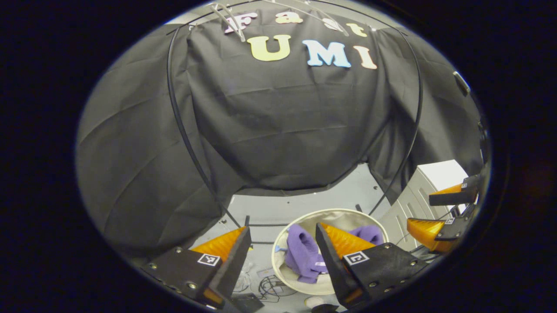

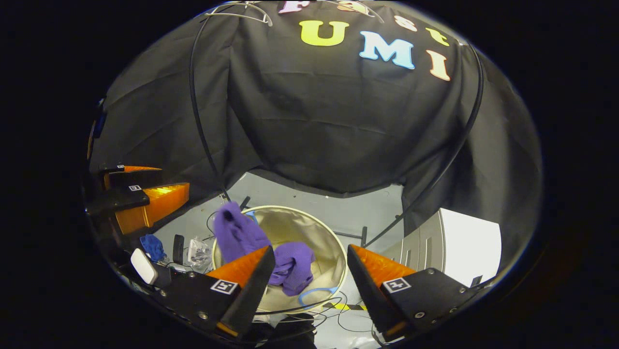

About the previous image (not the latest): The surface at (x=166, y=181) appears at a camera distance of 0.72 m.
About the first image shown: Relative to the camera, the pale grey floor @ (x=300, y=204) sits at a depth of 1.23 m.
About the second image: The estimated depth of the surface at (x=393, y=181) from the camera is 1.19 m.
